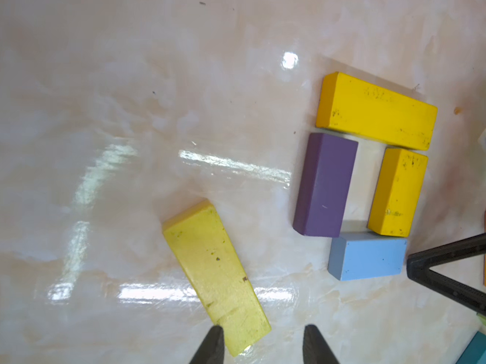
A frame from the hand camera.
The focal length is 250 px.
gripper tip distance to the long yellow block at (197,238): 6 cm
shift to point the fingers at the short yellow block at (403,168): 10 cm to the right, 3 cm up
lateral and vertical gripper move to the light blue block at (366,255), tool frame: 7 cm to the right, 3 cm down
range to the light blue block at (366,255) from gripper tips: 11 cm
